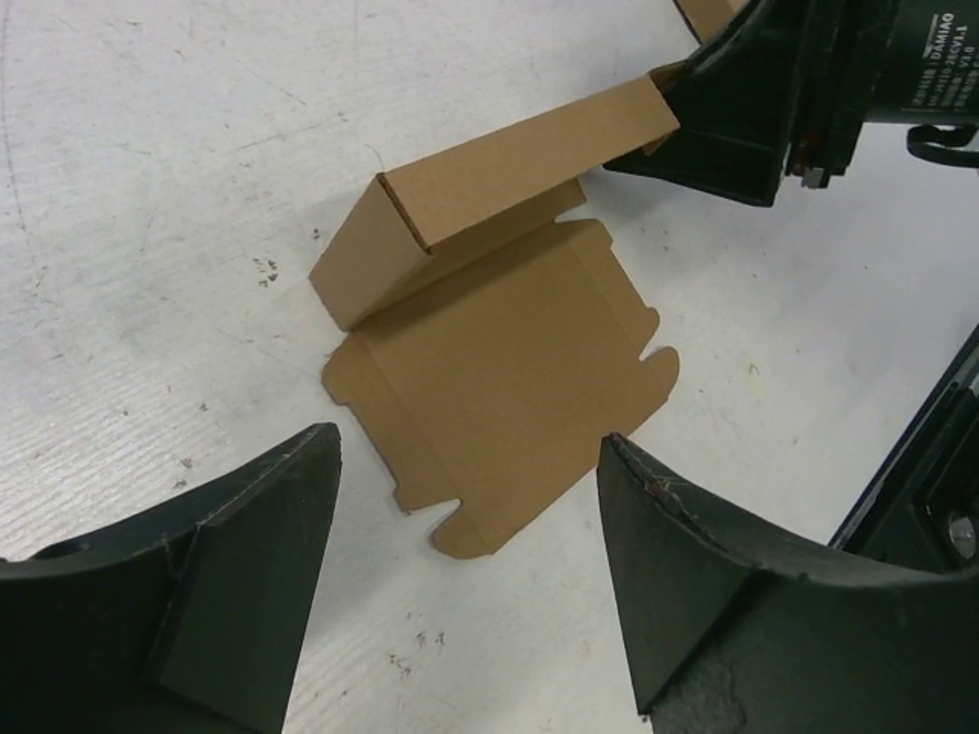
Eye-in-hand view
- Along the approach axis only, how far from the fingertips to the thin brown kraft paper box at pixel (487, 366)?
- Approximately 3.3 inches
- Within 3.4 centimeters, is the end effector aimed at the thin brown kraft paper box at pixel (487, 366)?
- Nope
